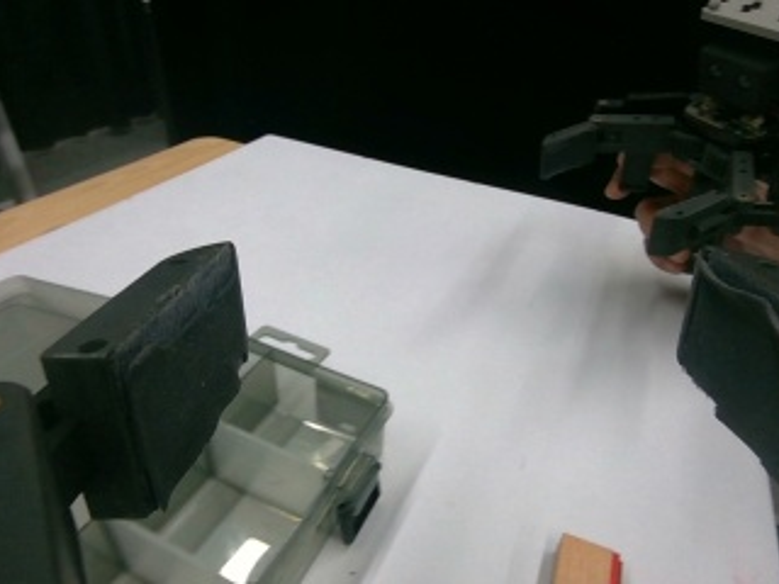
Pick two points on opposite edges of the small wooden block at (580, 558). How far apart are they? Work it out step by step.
Real span: about 2.5 cm
Opposite edges: (558, 558), (619, 558)
Apparent span = 619 - 558 = 61 px
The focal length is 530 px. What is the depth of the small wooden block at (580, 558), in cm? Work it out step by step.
Depth = focal length * real span / apparent span = 530 * 2.5 / 61 = 21.7 cm
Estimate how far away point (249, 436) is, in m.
0.21
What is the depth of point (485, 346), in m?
0.34
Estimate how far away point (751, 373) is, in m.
0.08
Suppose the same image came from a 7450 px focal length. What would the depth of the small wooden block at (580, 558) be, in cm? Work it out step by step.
Depth = focal length * real span / apparent span = 7450 * 2.5 / 61 = 305.3 cm
